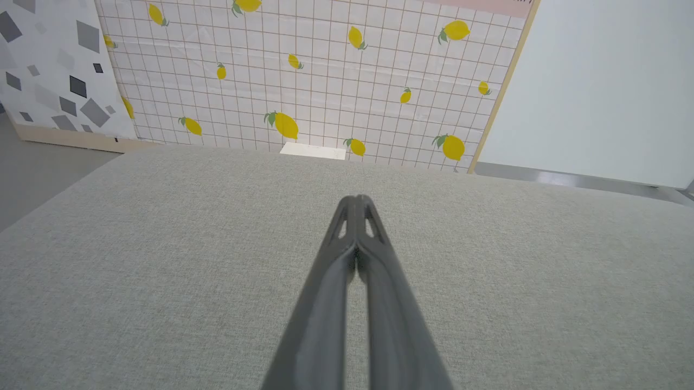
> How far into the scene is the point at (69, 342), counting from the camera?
17.1 cm
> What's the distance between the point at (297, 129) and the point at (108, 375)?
84.7 cm
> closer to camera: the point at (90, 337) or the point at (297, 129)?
the point at (90, 337)
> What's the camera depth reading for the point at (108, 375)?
15.9 cm
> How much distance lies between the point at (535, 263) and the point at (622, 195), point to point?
36.6 cm
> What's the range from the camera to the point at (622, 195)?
46.1 cm
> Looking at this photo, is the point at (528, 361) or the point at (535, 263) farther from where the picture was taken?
the point at (535, 263)
